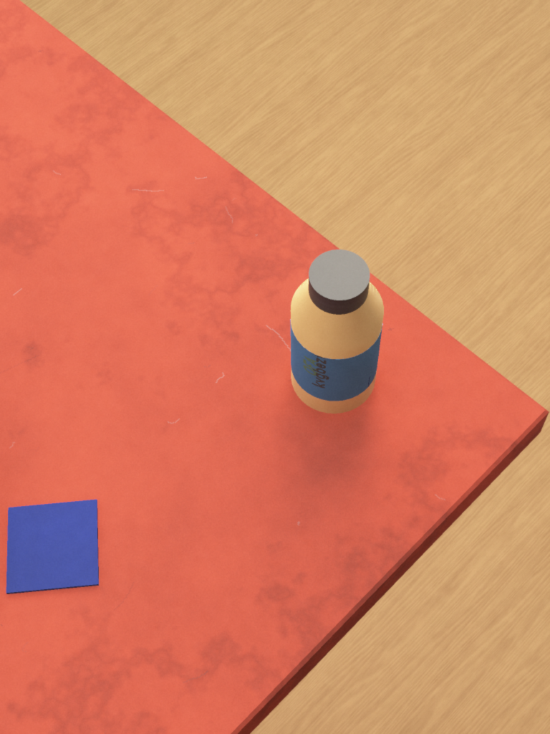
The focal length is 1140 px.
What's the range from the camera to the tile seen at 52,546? 59.6 centimetres
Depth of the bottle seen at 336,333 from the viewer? 56.7 centimetres
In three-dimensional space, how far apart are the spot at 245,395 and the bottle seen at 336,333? 9.3 centimetres
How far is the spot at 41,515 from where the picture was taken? 60.4 centimetres
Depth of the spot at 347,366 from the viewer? 58.8 centimetres
